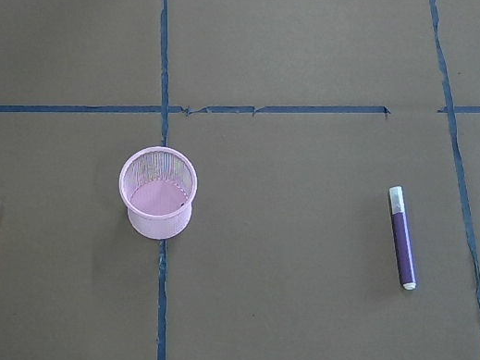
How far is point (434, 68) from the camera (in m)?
0.928
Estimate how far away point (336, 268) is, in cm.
82.1
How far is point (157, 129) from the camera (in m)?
0.888
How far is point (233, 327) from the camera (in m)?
0.796
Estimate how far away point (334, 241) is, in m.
0.830
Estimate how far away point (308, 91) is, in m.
0.908
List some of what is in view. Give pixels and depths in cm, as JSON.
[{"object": "purple highlighter pen", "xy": [403, 247], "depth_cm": 82.6}]
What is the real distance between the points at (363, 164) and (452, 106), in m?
0.159
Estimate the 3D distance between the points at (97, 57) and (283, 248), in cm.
37.9
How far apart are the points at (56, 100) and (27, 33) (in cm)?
12.1
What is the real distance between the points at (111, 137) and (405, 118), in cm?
40.7
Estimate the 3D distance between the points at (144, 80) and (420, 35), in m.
0.407
